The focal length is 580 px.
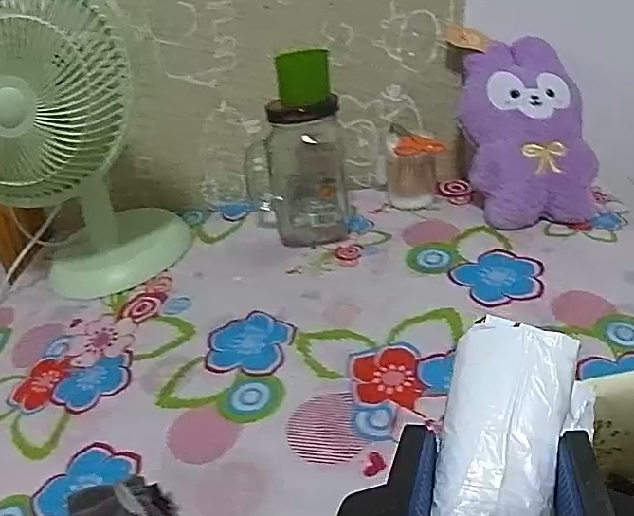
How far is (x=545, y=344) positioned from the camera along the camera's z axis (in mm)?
118

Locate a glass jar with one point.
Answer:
(306, 172)

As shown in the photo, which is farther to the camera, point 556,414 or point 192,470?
point 192,470

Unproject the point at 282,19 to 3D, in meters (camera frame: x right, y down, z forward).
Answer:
(-0.051, -0.264, 0.620)

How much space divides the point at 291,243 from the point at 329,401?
0.236 meters

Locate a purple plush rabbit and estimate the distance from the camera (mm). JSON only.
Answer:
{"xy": [532, 143], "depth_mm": 543}

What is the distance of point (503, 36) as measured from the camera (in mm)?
617

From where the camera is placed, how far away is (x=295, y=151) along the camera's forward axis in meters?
0.542

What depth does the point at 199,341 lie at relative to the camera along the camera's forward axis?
1.546ft

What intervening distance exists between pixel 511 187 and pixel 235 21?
1.175 feet

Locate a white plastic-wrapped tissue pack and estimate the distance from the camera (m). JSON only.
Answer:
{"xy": [503, 456], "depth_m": 0.104}

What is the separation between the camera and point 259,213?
67.6 cm

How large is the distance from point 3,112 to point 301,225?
0.306m

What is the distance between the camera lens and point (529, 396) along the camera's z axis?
11.1 centimetres

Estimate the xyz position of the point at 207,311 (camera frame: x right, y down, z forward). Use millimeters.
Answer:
(-98, 45, 508)

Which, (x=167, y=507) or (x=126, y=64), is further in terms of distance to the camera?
(x=126, y=64)

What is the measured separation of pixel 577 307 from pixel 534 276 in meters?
0.057

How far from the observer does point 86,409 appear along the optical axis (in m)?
0.417

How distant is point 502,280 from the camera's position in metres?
0.484

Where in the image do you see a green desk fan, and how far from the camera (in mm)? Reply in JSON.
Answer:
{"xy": [39, 143], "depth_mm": 453}

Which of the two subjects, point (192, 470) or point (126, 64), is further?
point (126, 64)

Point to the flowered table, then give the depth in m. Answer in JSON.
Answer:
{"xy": [257, 352], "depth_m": 0.446}
